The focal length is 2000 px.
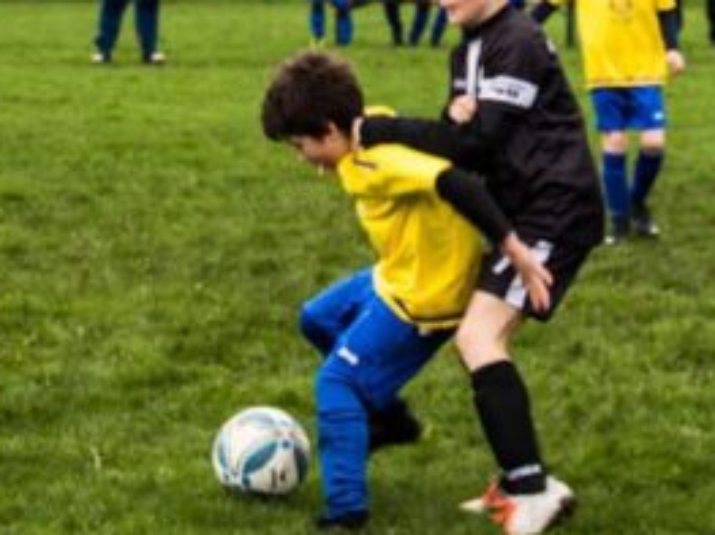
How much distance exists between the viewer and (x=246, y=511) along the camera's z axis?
583 cm

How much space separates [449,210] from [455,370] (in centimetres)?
198

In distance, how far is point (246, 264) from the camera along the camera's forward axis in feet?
31.2

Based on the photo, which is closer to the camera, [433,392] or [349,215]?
[433,392]

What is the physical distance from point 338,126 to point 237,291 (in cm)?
350

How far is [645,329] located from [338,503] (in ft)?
9.34

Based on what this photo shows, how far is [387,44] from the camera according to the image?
2255cm

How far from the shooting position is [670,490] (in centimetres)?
608

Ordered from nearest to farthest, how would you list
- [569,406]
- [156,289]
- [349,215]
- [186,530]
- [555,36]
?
1. [186,530]
2. [569,406]
3. [156,289]
4. [349,215]
5. [555,36]

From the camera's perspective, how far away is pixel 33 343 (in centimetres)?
796

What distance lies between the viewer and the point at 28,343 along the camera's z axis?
794 cm

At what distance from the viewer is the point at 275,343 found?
799cm

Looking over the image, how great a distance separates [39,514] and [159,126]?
8397 millimetres

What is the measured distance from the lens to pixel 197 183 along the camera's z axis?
1175 cm

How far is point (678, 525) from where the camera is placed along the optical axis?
5.73 meters

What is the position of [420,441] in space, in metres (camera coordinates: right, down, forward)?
(0.20, 0.57, 6.57)

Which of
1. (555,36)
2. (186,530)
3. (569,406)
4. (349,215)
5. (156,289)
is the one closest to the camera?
(186,530)

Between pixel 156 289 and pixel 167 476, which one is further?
pixel 156 289

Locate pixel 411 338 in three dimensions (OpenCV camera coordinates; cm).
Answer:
(16, 20, 575)

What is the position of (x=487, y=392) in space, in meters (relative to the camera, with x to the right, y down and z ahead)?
(0.37, 0.35, 5.64)

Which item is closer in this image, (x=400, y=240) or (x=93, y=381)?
(x=400, y=240)

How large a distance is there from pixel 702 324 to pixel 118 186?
445 cm

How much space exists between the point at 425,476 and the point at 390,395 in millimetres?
494
